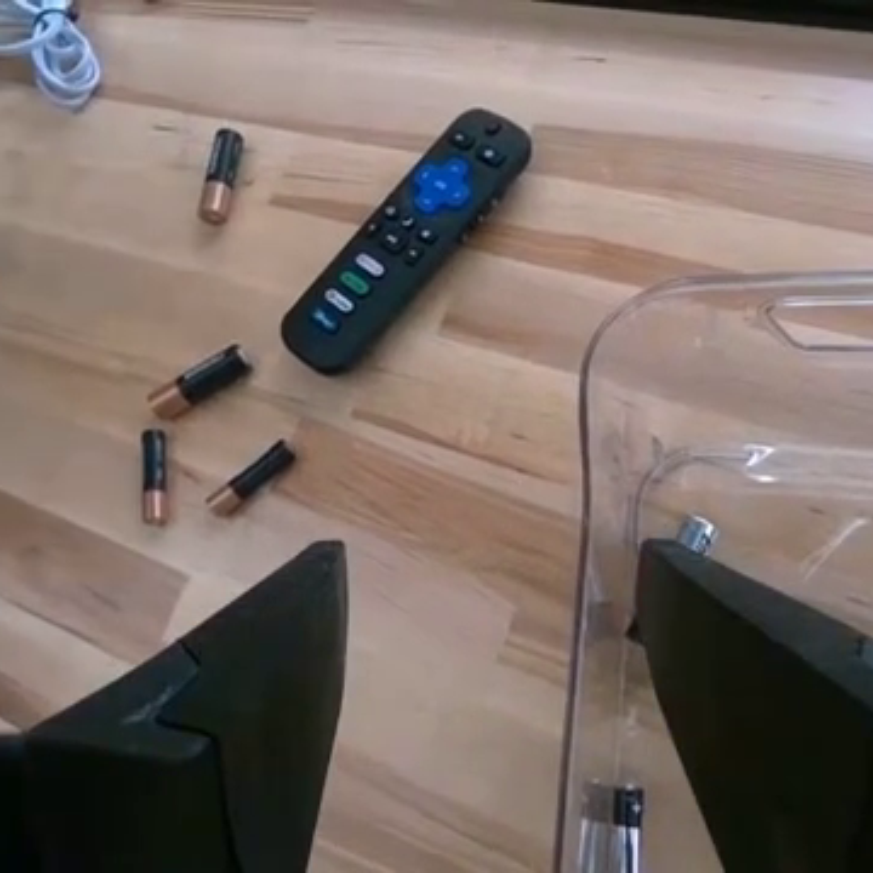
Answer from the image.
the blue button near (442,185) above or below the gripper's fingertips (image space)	above
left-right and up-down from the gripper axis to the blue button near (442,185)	left by 0.005 metres and up by 0.038 metres
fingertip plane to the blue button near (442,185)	0.267 metres
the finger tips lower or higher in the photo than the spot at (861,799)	higher
